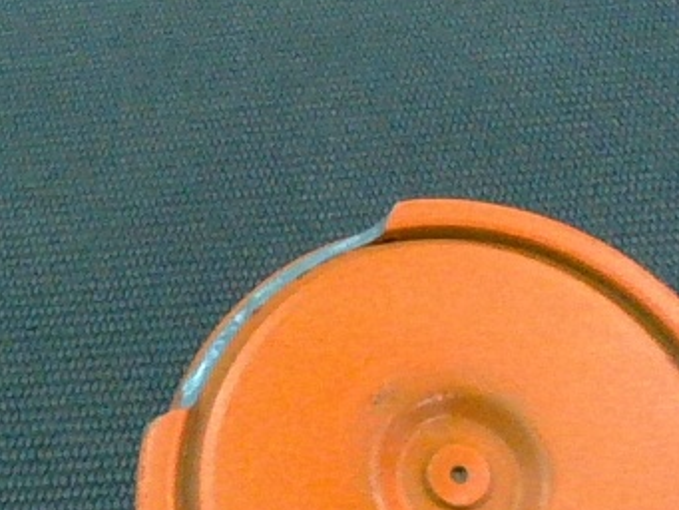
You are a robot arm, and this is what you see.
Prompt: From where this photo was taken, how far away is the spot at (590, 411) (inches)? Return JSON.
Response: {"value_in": 2.6}

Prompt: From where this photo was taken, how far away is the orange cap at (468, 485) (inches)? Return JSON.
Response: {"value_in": 2.5}

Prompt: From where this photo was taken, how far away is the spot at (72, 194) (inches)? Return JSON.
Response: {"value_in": 6.9}

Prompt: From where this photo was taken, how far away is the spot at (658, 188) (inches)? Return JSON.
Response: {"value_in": 6.7}

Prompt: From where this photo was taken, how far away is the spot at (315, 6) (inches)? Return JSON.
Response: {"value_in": 8.2}

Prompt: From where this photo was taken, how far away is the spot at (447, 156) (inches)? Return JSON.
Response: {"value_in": 7.0}

